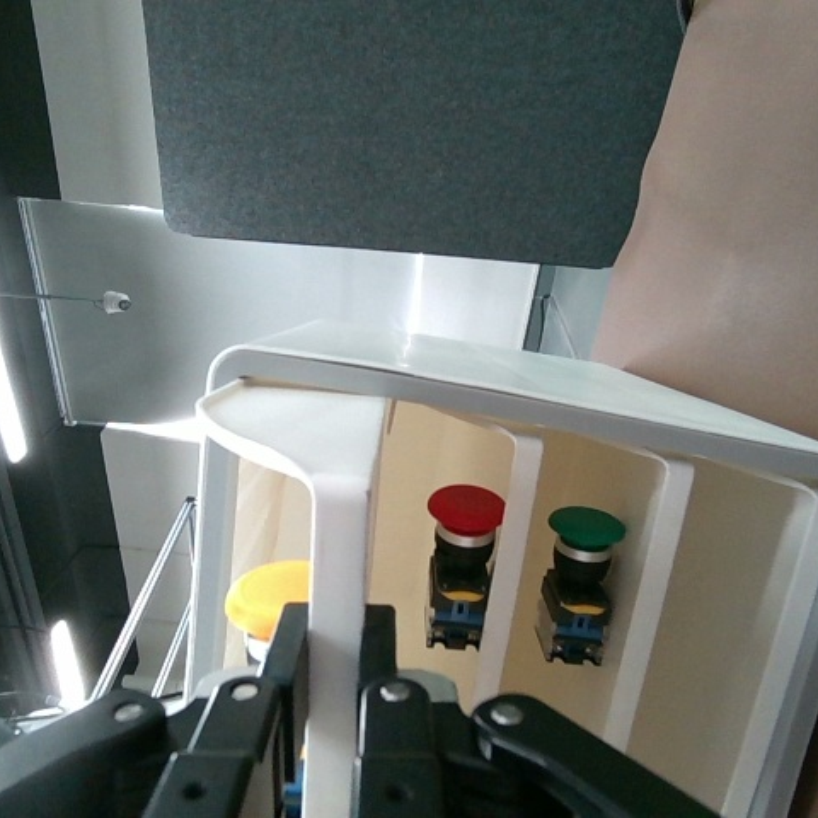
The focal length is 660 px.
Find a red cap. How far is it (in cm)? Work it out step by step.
Location: (469, 510)
Edges: (428, 510), (503, 510)
Apparent size = 503 - 428 = 75 px
Actual size: about 3.3 cm
Depth = focal length * actual size / apparent size = 660 * 3.3 / 75 = 29.0 cm
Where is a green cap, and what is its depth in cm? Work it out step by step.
Location: (590, 529)
Edges: (553, 529), (624, 529)
Apparent size = 624 - 553 = 71 px
Actual size: about 3.5 cm
Depth = focal length * actual size / apparent size = 660 * 3.5 / 71 = 32.5 cm
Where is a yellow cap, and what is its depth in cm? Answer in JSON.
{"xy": [258, 597], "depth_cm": 23.9}
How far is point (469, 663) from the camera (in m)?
0.317
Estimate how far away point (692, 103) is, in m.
0.523
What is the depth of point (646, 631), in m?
0.301
